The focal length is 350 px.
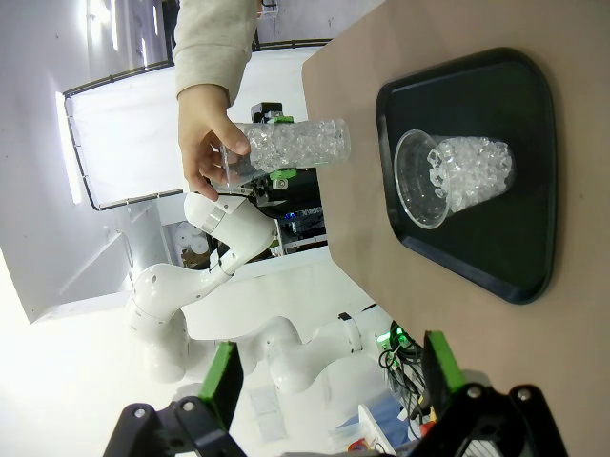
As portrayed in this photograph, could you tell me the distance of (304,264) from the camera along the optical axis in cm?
137.2

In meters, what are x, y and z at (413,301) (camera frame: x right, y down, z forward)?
(0.243, 0.131, 0.708)

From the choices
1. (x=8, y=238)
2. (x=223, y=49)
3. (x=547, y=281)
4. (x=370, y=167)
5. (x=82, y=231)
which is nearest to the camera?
(x=547, y=281)

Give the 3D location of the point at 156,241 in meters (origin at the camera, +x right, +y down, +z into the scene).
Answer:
(-1.907, 0.019, 4.392)

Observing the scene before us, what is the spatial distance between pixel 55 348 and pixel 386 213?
148.5 cm

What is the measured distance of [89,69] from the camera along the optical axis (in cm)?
298.4

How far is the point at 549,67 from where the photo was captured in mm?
227

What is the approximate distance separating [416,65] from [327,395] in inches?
50.99

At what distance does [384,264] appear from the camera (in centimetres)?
82.4

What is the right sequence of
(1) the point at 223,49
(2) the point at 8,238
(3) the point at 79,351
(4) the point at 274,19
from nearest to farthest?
(1) the point at 223,49
(3) the point at 79,351
(2) the point at 8,238
(4) the point at 274,19

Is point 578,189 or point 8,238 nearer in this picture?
point 578,189

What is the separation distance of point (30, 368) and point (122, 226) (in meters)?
2.547

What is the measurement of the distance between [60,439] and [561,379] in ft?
6.844

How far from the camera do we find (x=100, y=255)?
301.4cm

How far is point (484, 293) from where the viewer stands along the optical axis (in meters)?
0.436

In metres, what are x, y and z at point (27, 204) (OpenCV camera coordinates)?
(-2.087, -0.274, 2.079)

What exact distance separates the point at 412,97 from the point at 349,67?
283 millimetres

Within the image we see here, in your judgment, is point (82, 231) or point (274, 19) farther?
point (274, 19)

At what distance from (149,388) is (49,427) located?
75.1 cm

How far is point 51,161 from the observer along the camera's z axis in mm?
2423

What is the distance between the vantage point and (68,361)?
1.254 m

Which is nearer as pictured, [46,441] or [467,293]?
[467,293]

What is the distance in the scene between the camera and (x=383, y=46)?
53.1 cm
